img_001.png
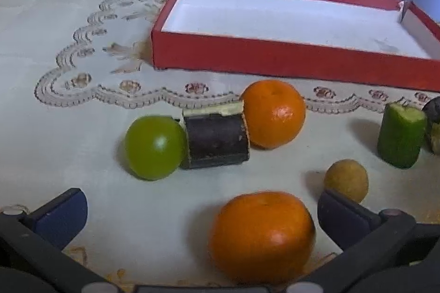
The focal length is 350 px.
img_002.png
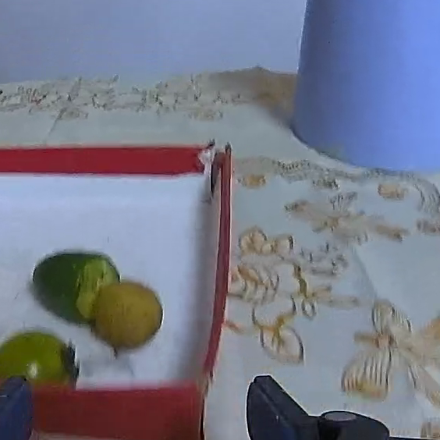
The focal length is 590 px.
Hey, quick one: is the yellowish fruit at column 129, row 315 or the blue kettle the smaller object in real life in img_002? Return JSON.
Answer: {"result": "yellowish fruit"}
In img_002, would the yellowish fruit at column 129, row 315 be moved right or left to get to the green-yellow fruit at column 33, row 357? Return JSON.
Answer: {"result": "left"}
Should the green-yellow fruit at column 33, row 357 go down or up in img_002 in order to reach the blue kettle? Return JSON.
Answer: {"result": "up"}
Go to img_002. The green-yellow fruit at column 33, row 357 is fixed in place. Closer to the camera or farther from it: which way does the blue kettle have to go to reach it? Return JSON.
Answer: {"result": "closer"}
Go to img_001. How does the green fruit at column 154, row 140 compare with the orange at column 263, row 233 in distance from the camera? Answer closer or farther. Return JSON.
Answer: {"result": "farther"}
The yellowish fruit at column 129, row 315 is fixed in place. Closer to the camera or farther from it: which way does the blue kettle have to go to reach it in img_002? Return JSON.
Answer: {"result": "closer"}
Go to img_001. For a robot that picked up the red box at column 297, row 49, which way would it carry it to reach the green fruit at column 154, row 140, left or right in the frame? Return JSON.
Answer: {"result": "left"}
